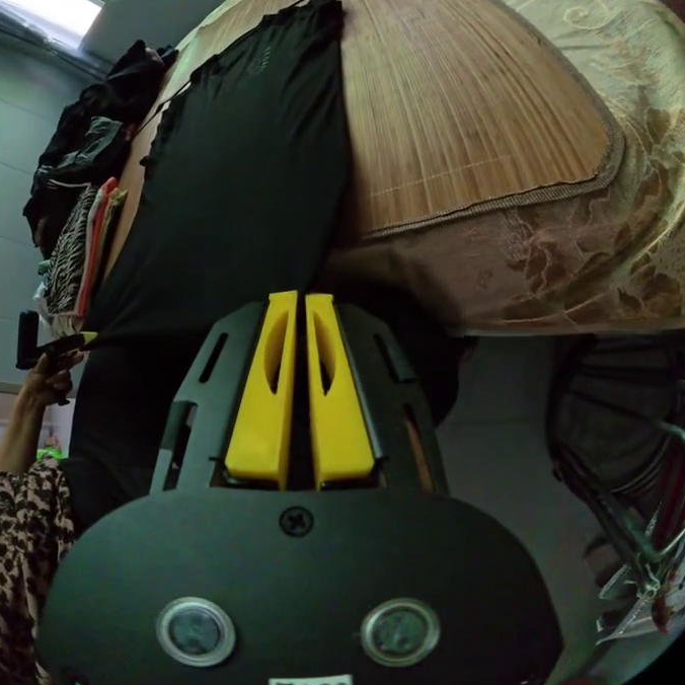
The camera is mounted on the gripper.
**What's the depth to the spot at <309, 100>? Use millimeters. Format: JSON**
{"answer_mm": 364}

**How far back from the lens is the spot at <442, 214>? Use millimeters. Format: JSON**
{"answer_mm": 257}

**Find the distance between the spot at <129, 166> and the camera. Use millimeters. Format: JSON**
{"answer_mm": 831}

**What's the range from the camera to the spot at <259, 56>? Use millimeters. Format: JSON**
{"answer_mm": 471}

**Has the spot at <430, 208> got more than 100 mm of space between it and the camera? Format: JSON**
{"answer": true}

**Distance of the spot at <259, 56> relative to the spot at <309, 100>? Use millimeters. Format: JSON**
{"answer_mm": 379}

